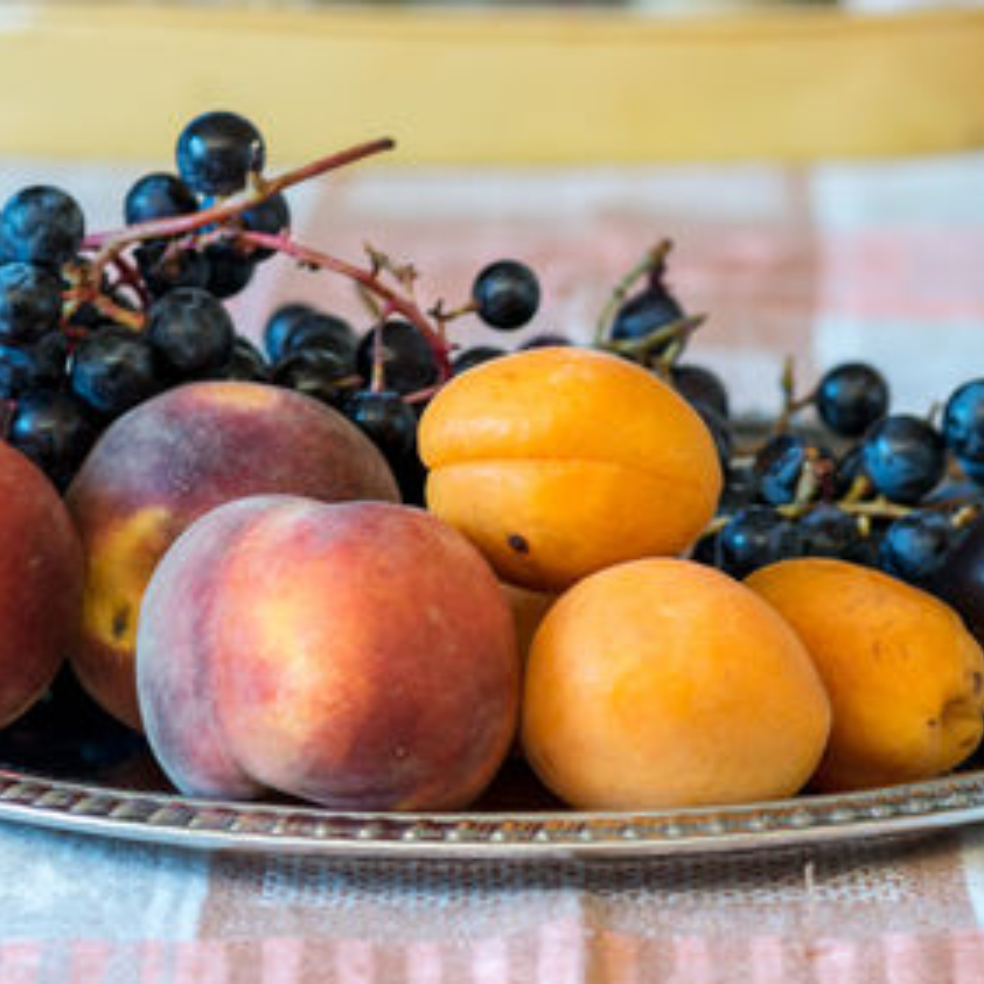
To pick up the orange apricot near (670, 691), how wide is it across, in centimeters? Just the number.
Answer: 5.3
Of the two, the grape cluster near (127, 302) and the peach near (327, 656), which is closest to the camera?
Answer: peach
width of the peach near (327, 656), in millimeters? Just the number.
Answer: 67
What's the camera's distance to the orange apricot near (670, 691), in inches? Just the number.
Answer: 22.1
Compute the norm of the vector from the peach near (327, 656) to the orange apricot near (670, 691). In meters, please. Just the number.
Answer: 0.060
